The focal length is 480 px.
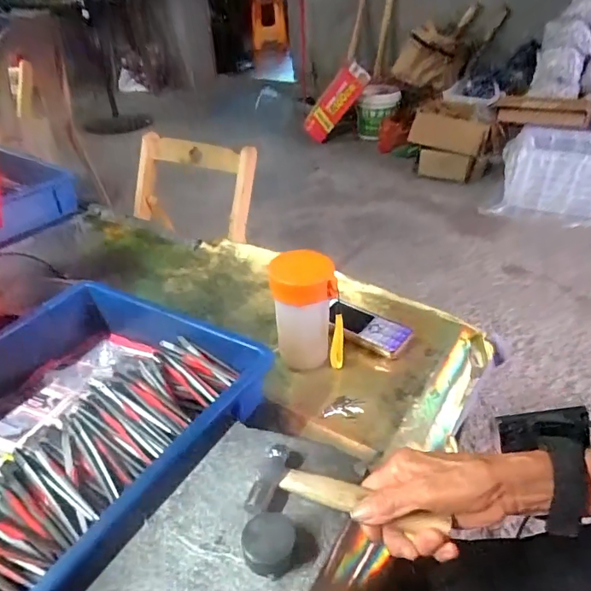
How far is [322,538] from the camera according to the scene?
34.8cm

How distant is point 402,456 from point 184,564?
0.582 ft

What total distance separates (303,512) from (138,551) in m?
0.124

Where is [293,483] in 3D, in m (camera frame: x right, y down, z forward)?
(-0.001, 0.149, 0.366)

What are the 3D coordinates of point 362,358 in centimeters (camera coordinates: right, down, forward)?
(8.3, 7.8, 58.2)

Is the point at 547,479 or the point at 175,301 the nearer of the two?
the point at 547,479

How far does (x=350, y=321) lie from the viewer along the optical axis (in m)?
0.612

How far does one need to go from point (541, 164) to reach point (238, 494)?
2171 mm

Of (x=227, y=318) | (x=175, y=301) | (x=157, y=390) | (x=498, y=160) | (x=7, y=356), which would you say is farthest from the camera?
(x=498, y=160)

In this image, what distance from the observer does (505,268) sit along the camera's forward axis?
69.42 inches

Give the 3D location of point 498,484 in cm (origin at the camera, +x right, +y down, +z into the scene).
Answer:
(13.8, 12.9, 31.1)

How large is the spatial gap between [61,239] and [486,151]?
7.004 feet

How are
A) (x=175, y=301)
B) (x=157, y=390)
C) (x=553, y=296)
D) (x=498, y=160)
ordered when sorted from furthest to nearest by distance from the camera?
(x=498, y=160) > (x=553, y=296) > (x=175, y=301) > (x=157, y=390)

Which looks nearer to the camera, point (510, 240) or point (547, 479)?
point (547, 479)

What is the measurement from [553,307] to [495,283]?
208 mm

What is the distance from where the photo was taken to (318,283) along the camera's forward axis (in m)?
0.497

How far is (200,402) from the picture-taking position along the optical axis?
0.478 metres

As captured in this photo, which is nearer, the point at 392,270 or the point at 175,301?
the point at 175,301

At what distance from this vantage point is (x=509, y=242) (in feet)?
6.336

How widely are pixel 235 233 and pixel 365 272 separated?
1.828 feet

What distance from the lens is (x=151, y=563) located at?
0.330m

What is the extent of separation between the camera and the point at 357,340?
1.955ft

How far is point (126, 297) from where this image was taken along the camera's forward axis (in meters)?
0.574
